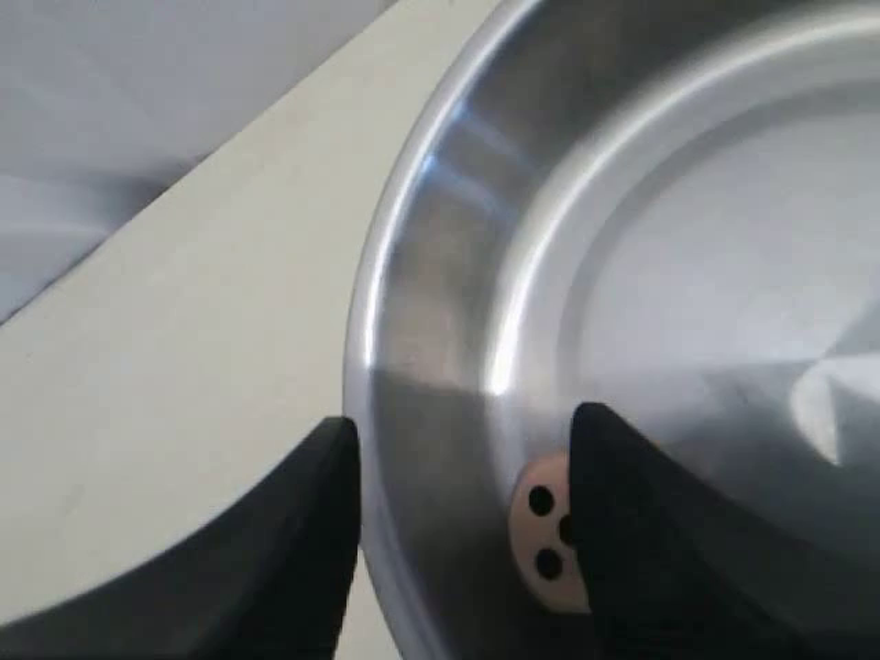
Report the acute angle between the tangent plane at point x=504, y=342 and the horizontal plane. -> approximately 39 degrees
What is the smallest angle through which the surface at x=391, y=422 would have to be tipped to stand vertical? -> approximately 23 degrees
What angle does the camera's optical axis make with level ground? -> approximately 52 degrees
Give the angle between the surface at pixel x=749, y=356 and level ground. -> approximately 0 degrees
